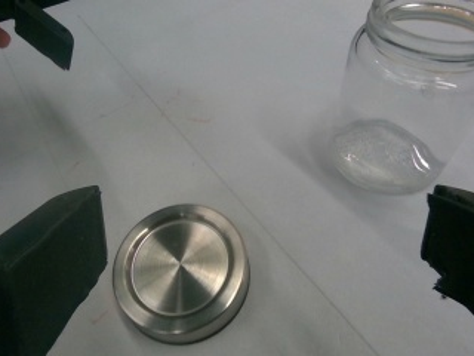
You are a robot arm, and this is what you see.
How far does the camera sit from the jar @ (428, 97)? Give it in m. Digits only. 0.155
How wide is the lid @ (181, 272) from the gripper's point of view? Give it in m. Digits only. 0.069
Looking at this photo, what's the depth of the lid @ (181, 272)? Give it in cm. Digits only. 16.7
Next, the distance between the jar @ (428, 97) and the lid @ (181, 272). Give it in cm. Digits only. 15.0
